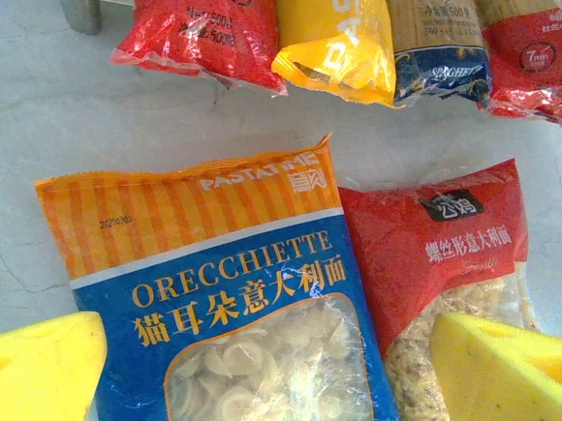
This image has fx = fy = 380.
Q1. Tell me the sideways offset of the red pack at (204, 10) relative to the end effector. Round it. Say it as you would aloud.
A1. three centimetres to the left

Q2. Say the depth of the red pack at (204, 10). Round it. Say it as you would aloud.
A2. eighteen centimetres

